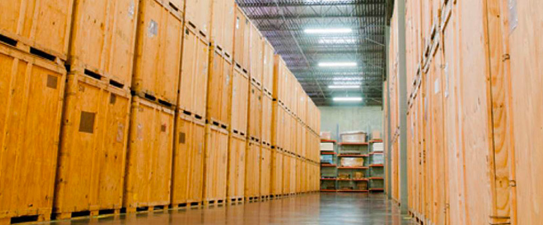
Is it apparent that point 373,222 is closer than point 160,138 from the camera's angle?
Yes

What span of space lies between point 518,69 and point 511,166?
0.49 meters

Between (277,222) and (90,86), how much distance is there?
3.22 metres

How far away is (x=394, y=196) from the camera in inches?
573

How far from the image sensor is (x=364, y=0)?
18.6 meters

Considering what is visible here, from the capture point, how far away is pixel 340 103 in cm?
3862

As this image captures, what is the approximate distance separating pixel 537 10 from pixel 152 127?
7.13 metres

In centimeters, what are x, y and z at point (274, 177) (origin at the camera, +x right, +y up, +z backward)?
(12, -233, -1669)

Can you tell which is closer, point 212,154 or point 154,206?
point 154,206

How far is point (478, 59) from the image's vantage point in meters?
2.64

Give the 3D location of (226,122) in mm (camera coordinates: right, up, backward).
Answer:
(-1130, -266, -11789)

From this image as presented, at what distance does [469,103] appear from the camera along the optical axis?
2.96 meters

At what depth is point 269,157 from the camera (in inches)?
640

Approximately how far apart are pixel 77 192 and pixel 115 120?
130cm

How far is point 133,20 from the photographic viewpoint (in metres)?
7.56

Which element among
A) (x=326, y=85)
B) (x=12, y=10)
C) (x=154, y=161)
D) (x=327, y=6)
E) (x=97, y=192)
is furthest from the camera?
(x=326, y=85)

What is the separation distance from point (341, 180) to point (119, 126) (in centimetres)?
3008

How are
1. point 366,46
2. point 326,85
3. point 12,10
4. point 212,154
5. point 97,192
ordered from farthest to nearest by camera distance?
point 326,85 > point 366,46 > point 212,154 > point 97,192 > point 12,10

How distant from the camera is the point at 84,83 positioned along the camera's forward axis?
628cm

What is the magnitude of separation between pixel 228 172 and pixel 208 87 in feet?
7.96

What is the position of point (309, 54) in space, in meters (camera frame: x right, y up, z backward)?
(2.17, 3.33, -26.55)

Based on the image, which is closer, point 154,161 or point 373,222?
point 373,222

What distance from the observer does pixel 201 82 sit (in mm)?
10305
